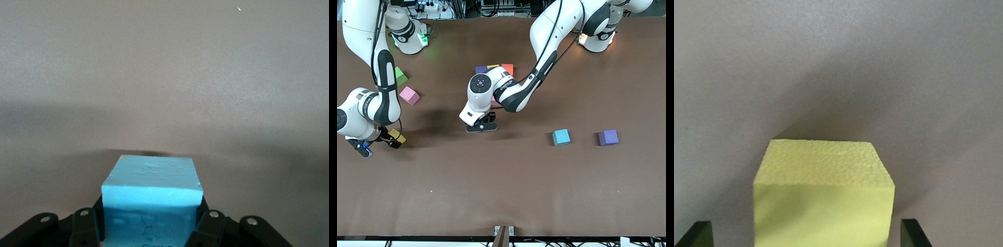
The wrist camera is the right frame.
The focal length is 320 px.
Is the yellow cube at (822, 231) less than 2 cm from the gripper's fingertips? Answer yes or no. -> No
